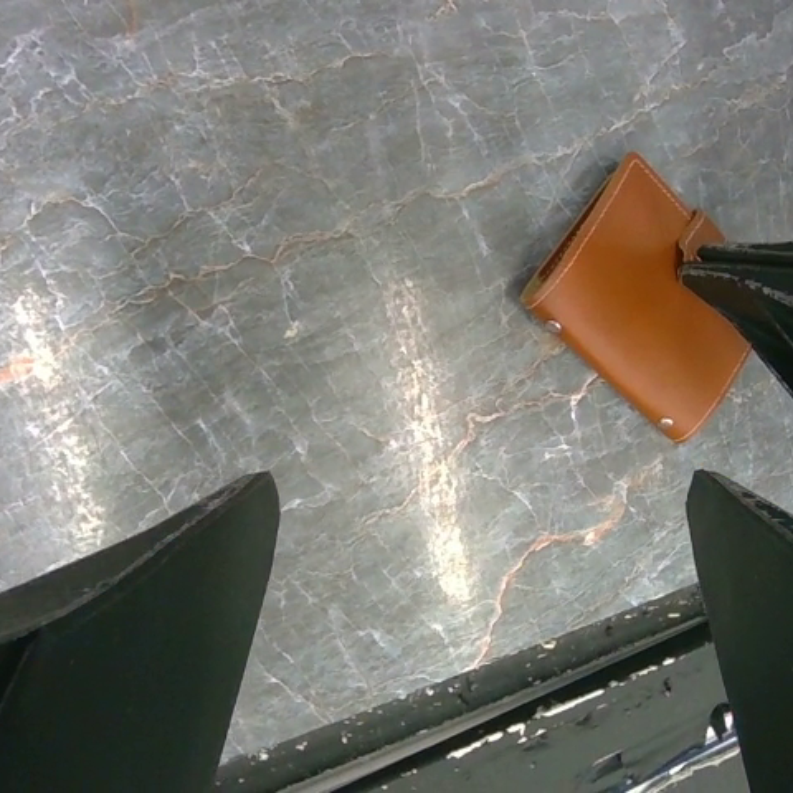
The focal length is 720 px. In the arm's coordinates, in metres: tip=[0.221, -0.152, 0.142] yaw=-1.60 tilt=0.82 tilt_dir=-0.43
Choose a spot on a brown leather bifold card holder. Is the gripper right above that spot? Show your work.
Brown leather bifold card holder: at (651, 337)
Spot straight below the gripper: (347, 403)
Offset right in the image ≈ 0.125 m
Offset up in the image ≈ 0.024 m
Image right, in the arm's axes = (cos(yaw), sin(yaw)) = (cos(-1.60), sin(-1.60)) = (-0.029, -1.000)
Image up, in the arm's axes = (-sin(yaw), cos(yaw)) = (1.000, -0.029)
Move = offset right × image right + offset up × image up = 0.125 × (-0.029, -1.000) + 0.024 × (1.000, -0.029) = (0.020, -0.126) m
New position = tip + move = (0.221, -0.152) + (0.020, -0.126) = (0.241, -0.278) m
Length of the move = √(0.020² + (-0.126)²) = 0.128 m
Lined up (within 0.02 m)? 0.128 ≥ 0.02, so no
